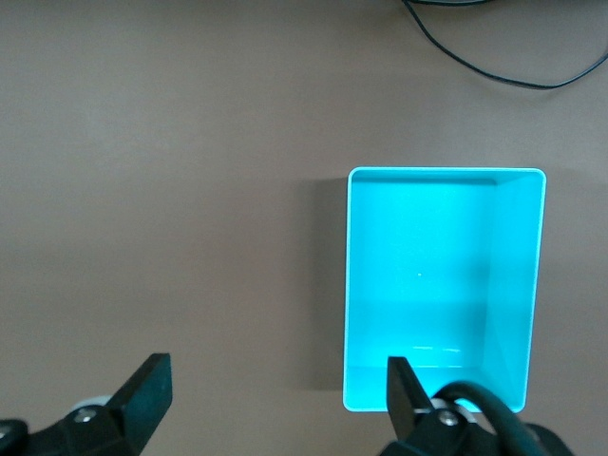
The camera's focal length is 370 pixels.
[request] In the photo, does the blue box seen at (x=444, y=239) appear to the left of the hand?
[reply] nope
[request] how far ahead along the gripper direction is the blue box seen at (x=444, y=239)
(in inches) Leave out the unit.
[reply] 15
